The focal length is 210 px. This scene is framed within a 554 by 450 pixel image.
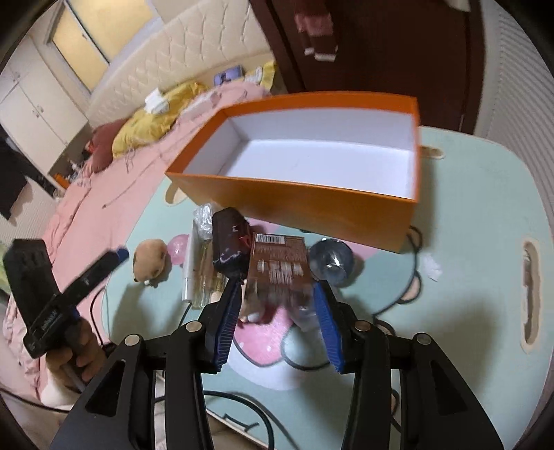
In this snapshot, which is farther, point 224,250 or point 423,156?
point 423,156

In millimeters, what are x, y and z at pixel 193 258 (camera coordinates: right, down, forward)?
(-79, 25, 197)

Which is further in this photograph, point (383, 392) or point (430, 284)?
point (430, 284)

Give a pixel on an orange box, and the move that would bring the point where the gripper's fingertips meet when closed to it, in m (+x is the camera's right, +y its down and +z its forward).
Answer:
[312, 200], offset (0.024, -0.057, 0.009)

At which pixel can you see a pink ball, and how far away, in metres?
[178,249], 0.217 metres

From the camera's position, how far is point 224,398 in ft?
0.435

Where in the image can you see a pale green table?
[467, 214]

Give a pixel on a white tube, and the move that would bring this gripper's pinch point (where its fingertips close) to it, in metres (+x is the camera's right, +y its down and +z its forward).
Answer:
(192, 270), offset (-0.079, 0.000, 0.061)

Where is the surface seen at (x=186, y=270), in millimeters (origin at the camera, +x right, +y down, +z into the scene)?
(-84, 37, 191)

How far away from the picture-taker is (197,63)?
2.269 feet

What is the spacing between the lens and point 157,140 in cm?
72.8

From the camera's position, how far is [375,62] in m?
0.506

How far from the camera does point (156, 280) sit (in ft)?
0.748

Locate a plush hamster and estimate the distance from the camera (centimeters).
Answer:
(151, 261), 21.2 centimeters

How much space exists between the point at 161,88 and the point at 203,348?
128.3cm

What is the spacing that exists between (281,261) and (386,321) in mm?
89

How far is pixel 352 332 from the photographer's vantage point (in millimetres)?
73

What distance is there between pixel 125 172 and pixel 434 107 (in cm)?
130.2

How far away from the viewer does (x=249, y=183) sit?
15.0 centimetres

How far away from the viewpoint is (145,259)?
0.211m

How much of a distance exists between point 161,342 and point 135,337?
11mm

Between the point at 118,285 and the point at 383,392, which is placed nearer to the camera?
the point at 383,392

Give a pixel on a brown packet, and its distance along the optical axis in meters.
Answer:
(280,267), 0.143 meters
